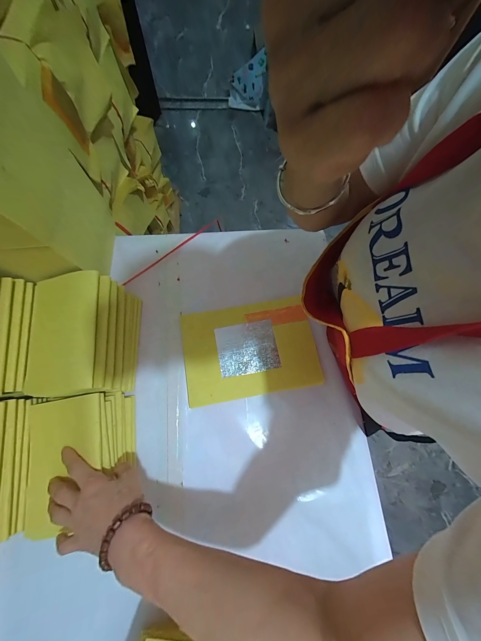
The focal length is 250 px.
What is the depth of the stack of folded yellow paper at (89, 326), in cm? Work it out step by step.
Edges: (82, 271), (82, 393)
Real size ≈ 18.7 cm
Size in the image = 393 - 271 = 122 px
Distance = focal length * real size / size in the image = 250 * 18.7 / 122 = 38.3 cm
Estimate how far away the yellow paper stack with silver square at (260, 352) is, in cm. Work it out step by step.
Edges: (184, 362), (314, 338)
Real size ≈ 23.3 cm
Size in the image = sqrt((314 - 184)^2 + (362 - 338)^2) = 132 px
Distance = focal length * real size / size in the image = 250 * 23.3 / 132 = 44.1 cm
